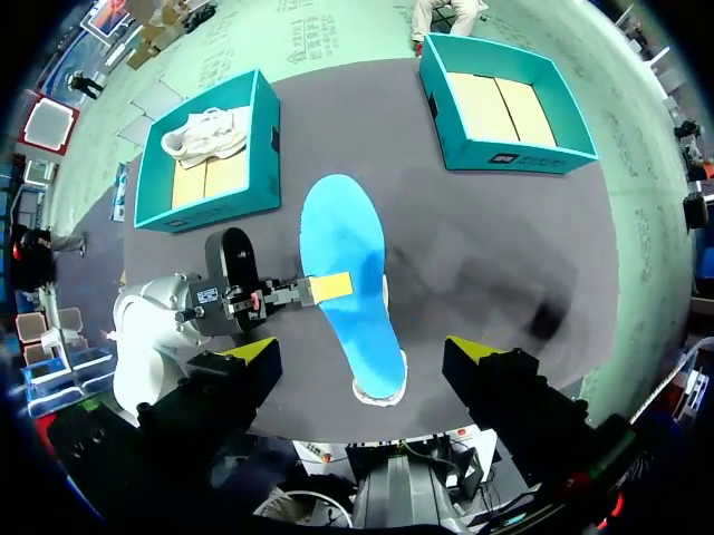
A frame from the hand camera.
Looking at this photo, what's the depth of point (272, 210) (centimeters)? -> 48.6 centimeters
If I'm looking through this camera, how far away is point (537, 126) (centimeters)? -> 42.8 centimeters
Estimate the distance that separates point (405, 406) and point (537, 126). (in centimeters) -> 78.2 centimeters
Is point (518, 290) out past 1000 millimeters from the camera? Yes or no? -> no
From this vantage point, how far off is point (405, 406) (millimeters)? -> 458 millimeters
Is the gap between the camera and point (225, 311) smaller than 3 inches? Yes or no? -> no
